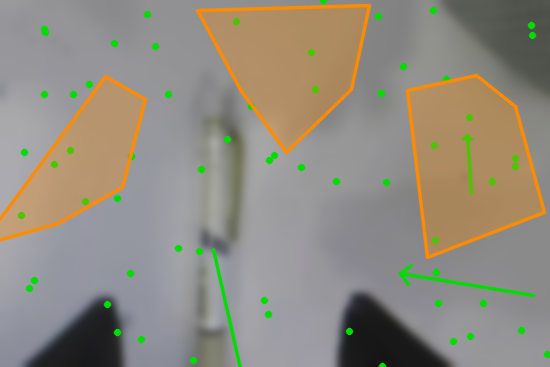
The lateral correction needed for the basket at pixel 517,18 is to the right.
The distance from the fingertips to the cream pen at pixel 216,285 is 8.8 centimeters.
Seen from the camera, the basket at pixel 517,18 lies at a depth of 15.6 centimeters.
